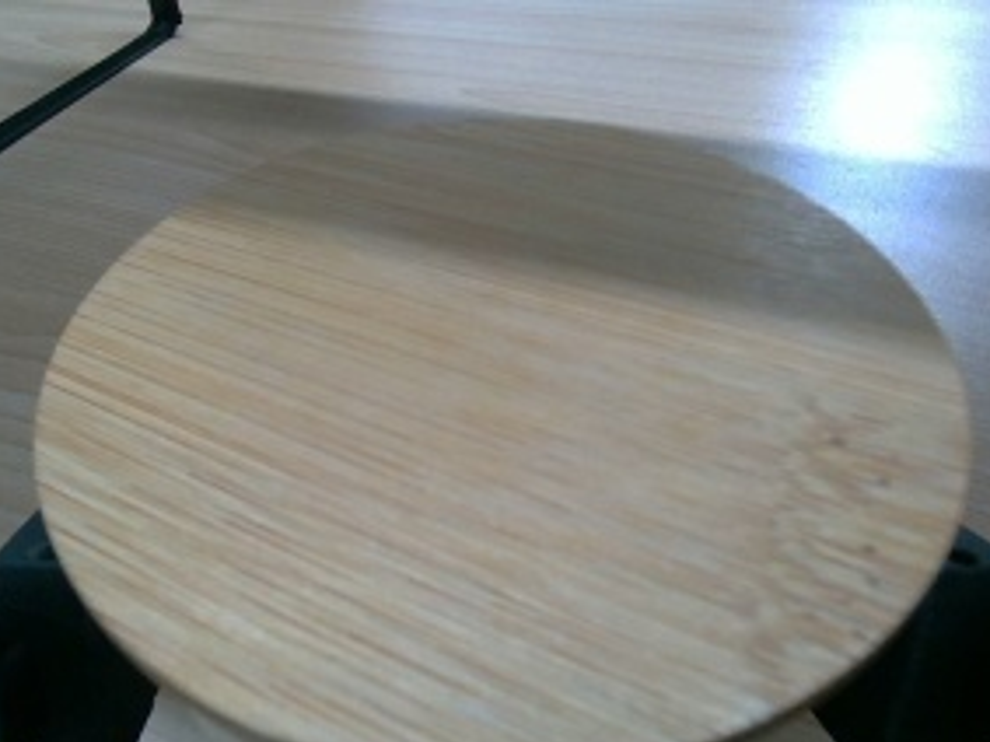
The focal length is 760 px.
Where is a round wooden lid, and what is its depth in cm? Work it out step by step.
Position in the image: (501, 435)
Endpoints: (36, 453), (967, 453)
Apparent size = 967 - 36 = 931 px
Real size: about 8.6 cm
Depth = focal length * real size / apparent size = 760 * 8.6 / 931 = 7.0 cm
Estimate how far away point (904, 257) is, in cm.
19.5
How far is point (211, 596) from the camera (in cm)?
6.2
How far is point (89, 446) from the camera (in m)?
0.07
